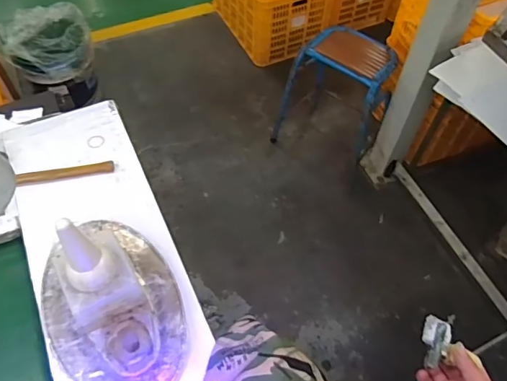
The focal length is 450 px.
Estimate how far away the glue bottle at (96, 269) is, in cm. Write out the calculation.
Opposite edges: (65, 219), (110, 317)
Physical size ≈ 15.8 cm
Apparent size = sqrt((110 - 65)^2 + (317 - 219)^2) = 108 px
Depth = focal length * physical size / apparent size = 450 * 15.8 / 108 = 65.8 cm
